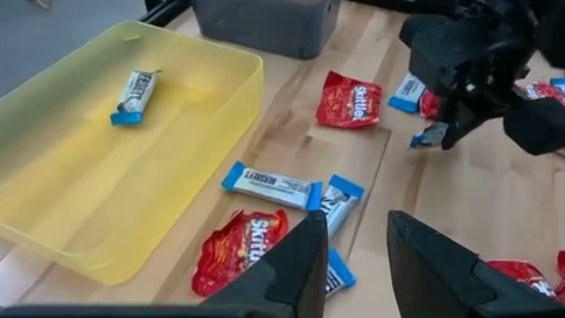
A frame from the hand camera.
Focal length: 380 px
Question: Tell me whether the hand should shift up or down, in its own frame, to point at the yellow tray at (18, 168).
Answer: down

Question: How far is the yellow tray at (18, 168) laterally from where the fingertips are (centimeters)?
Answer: left 30.7

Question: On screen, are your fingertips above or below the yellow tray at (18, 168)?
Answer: below

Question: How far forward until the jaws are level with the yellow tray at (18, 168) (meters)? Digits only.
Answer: 0.239

